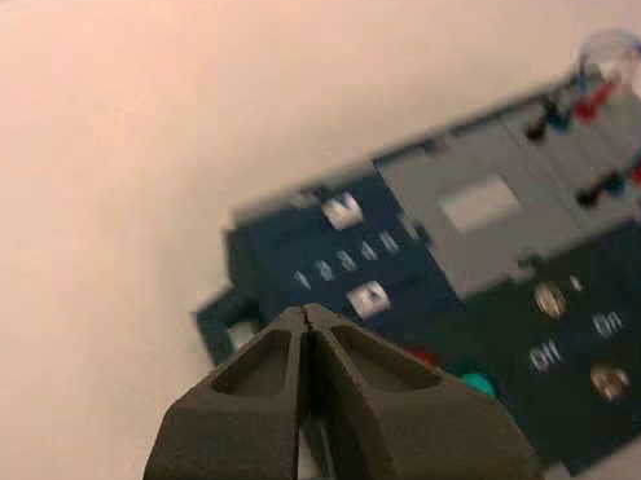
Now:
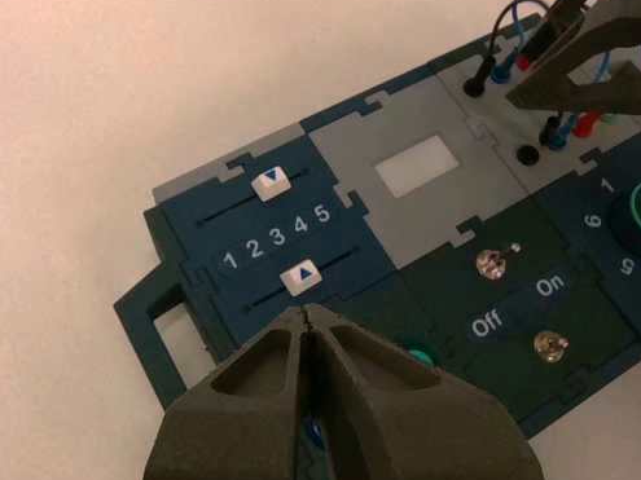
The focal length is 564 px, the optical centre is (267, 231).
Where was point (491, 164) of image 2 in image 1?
[550, 206]
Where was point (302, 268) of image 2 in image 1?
[372, 292]
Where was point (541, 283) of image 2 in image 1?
[600, 322]
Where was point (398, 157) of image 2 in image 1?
[461, 194]
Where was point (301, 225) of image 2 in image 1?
[368, 251]
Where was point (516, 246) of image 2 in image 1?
[576, 284]
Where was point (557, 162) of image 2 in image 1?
[615, 207]
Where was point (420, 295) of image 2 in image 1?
[481, 325]
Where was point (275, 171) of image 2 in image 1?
[347, 200]
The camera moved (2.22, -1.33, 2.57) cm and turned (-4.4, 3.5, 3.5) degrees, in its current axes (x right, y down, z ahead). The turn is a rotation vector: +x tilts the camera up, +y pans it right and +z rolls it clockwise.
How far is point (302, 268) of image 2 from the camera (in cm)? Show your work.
Match in image 1: (372, 292)
Lens distortion: small
Without the rotation = (372, 292) rotated by (4.4, -3.5, -3.5) degrees = (338, 243)
Parallax in x = 338 − 302 = 36 px
Pixels from centre = 338 − 267 = 71 px
Depth = (focal length × move right − pixels from centre × move ahead) / parallax = (564 × 2.22 − 71 × 2.57) / 36 = (1252.08 − 182.47) / 36 = 1069.61 / 36 = 29.7 cm
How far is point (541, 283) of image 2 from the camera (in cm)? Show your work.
Match in image 1: (600, 322)
Lens distortion: small
Without the rotation = (600, 322) rotated by (4.4, -3.5, -3.5) degrees = (556, 257)
Parallax in y = 257 − 283 = -26 px
Pixels from centre = 257 − 231 = 26 px
Depth = (focal length × move down − pixels from centre × move ahead) / parallax = (564 × (-1.33) − 26 × 2.57) / (-26) = (-750.12 − 66.82) / (-26) = -816.94 / (-26) = 31.4 cm
